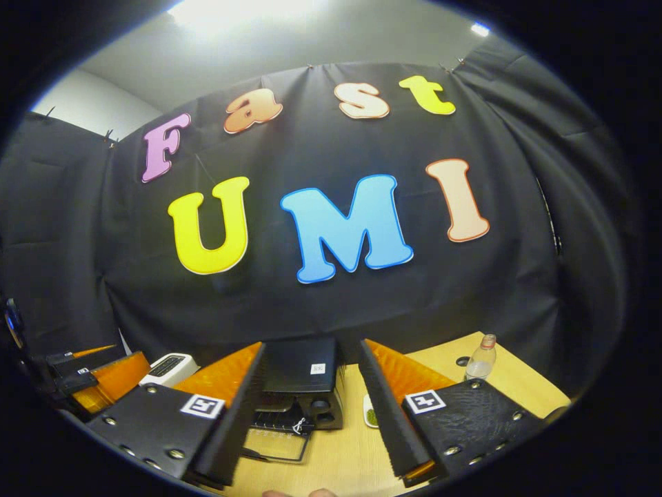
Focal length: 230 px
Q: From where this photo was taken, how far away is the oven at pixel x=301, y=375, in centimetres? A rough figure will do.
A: 37
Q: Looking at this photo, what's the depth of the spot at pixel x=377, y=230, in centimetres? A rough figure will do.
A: 60
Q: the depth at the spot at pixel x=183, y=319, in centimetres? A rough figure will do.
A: 61
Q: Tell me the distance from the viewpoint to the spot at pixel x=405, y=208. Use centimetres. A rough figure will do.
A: 60
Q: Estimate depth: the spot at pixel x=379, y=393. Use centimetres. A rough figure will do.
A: 8
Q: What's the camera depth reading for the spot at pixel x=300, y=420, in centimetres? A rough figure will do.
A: 32
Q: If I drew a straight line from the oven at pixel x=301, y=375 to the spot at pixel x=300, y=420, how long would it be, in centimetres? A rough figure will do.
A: 13
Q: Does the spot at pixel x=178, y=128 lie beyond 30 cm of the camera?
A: Yes.
